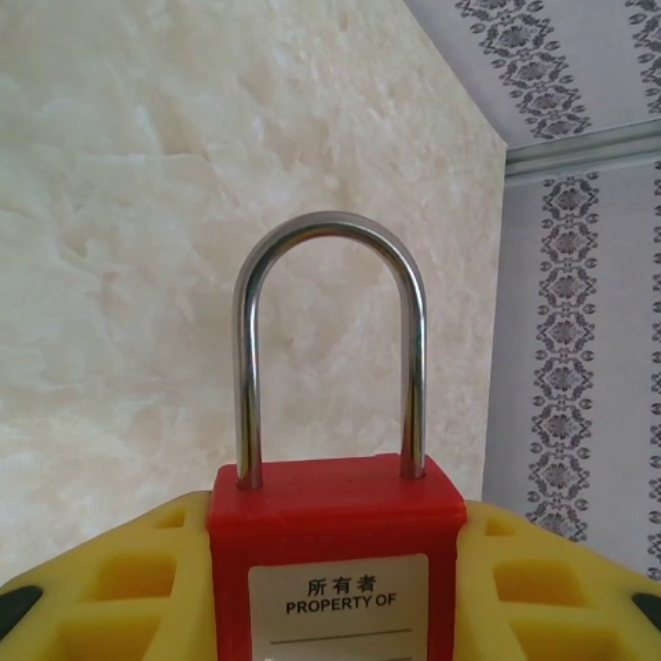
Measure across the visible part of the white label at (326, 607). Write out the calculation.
Real size: about 2.0 cm
Edge pixels: (251, 607), (427, 607)
Size in pixels = 427 - 251 = 176 px
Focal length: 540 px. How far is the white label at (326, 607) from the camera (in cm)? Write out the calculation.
Distance from the camera = focal length * real size / size in pixels = 540 * 2.0 / 176 = 6.1 cm
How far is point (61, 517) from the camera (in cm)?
24.3
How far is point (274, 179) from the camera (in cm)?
35.8
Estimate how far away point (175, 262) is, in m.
0.29
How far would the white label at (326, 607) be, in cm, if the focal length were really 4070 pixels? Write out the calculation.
Distance from the camera = focal length * real size / size in pixels = 4070 * 2.0 / 176 = 46.2 cm
